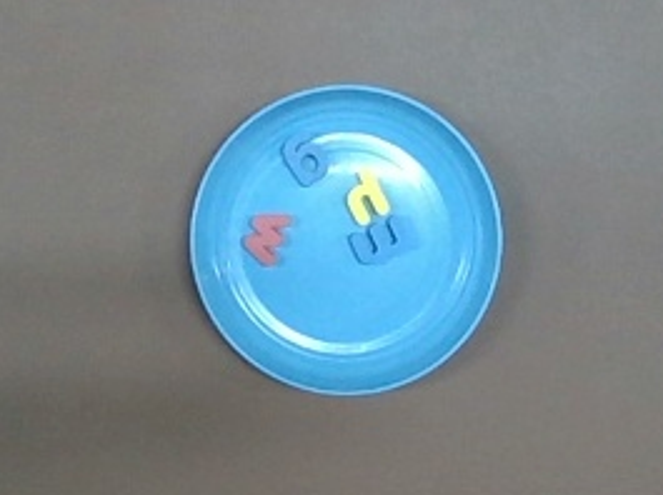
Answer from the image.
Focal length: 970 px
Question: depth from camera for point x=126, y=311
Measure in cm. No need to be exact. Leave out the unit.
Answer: 64

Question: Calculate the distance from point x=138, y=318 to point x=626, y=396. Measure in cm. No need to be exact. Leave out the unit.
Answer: 33

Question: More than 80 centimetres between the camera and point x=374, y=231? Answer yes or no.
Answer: No

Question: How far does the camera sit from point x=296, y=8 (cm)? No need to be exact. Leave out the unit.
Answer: 62

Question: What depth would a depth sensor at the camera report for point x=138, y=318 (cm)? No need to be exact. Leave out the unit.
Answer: 64

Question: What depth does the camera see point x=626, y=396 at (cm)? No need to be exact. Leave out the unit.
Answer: 65

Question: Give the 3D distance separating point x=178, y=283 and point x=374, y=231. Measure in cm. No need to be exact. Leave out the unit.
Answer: 13

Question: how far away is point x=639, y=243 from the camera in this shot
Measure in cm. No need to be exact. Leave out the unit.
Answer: 63

